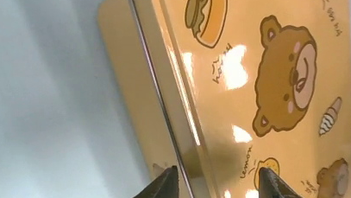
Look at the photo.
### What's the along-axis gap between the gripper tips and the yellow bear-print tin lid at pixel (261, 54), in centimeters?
Close to 4.8cm.

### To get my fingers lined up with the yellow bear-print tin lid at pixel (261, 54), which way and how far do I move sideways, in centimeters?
2.1cm to the right or so.

